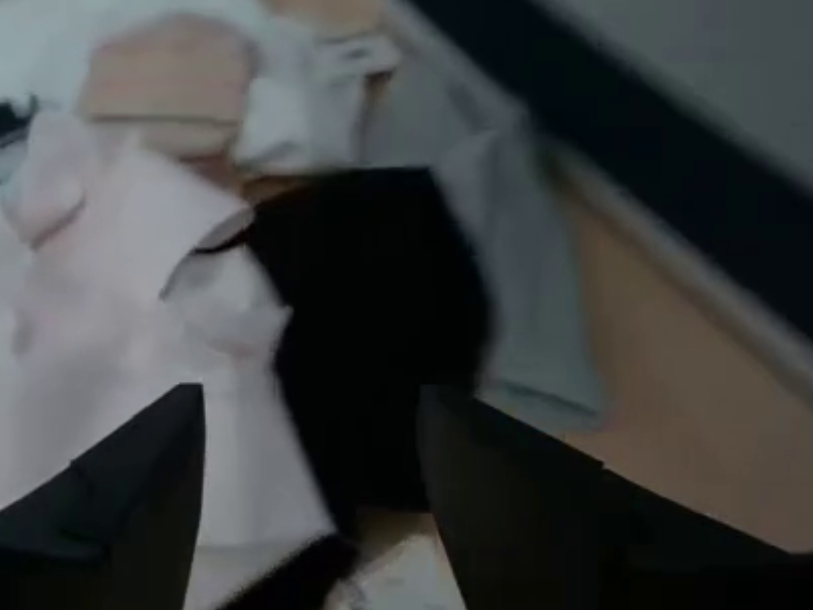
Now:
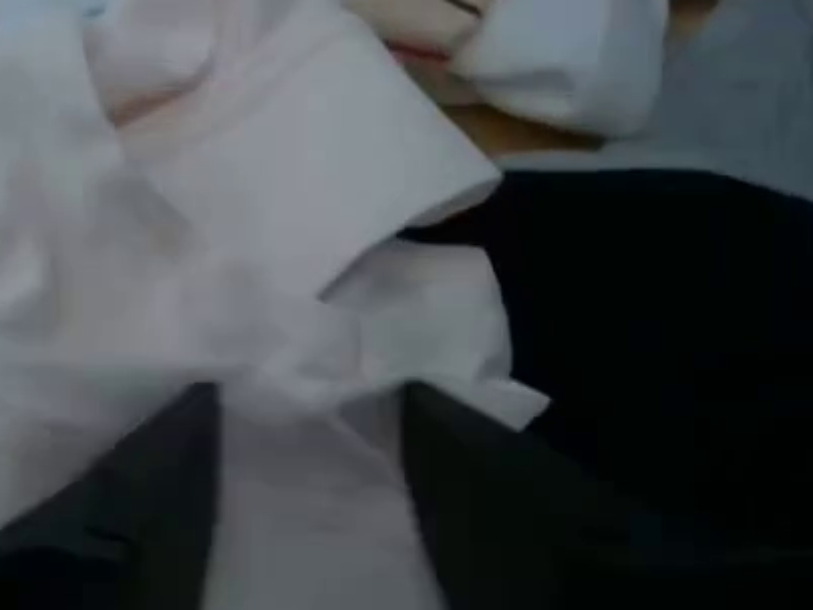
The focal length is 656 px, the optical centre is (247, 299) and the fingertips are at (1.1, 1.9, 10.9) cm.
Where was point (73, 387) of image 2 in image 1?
[39, 374]
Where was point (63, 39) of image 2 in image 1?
out of view
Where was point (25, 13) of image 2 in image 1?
out of view
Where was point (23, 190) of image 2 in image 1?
[0, 294]
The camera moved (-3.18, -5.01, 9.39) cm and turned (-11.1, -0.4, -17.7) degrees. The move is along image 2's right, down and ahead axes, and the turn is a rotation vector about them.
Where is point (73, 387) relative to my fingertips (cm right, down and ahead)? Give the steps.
In image 1: (39, 374)
Lens distortion: small
Without the rotation = (39, 374) rotated by (11.1, 0.4, 17.7) degrees = (49, 182)
Shift in y = 182 - 387 = -205 px
Pixels from centre = 182 - 299 = -117 px
Depth = (focal length * move down - pixels from centre * move ahead) / shift = (656 * (-5.01) - (-117) * 9.39) / (-205) = (-3286.56 - (-1098.63)) / (-205) = -2187.93 / (-205) = 10.7 cm
Right of the camera = (x - centre x) * depth / focal length = (73 - 247) * 10.7 / 656 = -2.8 cm
Down from the camera = (y - centre y) * depth / focal length = (387 - 299) * 10.7 / 656 = 1.4 cm
From the fingertips = (right, down, depth) - fingertips = (-2.8, 1.4, 10.7) - (1.1, 1.9, 10.9) = (-3.9, -0.5, -0.2) cm
Between the fingers? maybe
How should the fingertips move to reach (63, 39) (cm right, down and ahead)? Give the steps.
In image 1: out of view, so can't triangulate
Depth by eye ≈ 11.6 cm
Right of the camera = (x - centre x) * depth / focal length = (63 - 247) * 11.6 / 656 = -3.3 cm
Down from the camera = (y - centre y) * depth / focal length = (39 - 299) * 11.6 / 656 = -4.6 cm
From the fingertips = (right, down, depth) - fingertips = (-3.3, -4.6, 11.6) - (1.1, 1.9, 10.9) = (-4.4, -6.5, 0.7) cm
Between the fingers? no
